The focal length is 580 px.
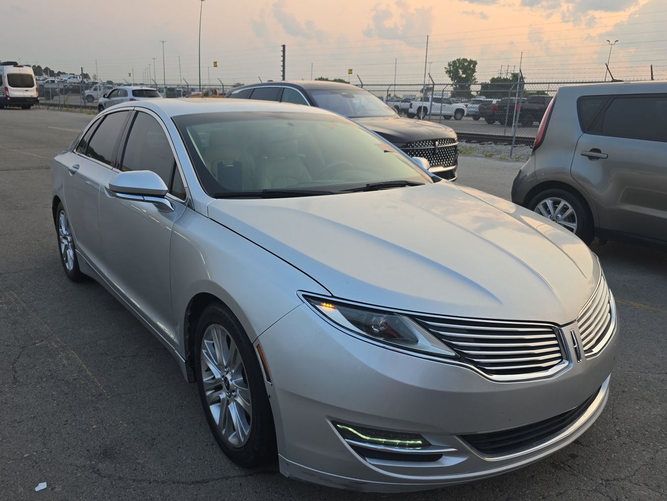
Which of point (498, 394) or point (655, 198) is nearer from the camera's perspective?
point (498, 394)

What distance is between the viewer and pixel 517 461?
2.24 m

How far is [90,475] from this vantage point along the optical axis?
2.63 m

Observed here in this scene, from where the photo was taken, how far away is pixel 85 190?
14.2ft

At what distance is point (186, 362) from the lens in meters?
3.02

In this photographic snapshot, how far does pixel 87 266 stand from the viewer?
4.53m

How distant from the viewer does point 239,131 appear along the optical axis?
3595 mm

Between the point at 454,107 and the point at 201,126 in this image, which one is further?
the point at 454,107

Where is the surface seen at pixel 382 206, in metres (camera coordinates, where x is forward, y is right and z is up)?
(3.14, 0.26, 0.23)

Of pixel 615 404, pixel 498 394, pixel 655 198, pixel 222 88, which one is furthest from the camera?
pixel 222 88

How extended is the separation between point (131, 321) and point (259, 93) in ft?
23.8

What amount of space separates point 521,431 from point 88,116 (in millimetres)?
30956

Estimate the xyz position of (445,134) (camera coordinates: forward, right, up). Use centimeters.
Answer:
(930, 178, 184)

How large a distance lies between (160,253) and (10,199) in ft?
21.7

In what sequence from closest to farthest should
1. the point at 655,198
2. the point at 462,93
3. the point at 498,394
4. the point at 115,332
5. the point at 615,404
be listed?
the point at 498,394 < the point at 615,404 < the point at 115,332 < the point at 655,198 < the point at 462,93

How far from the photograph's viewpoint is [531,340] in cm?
222

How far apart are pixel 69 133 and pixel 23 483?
18.6 metres

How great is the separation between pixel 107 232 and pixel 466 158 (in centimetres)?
1266

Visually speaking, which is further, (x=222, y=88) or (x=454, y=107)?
(x=222, y=88)

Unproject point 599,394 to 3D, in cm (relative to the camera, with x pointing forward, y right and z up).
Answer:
(264, 121, -65)

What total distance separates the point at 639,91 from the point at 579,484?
4.38 m

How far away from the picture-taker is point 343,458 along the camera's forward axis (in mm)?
2147

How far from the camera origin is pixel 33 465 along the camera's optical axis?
269 cm
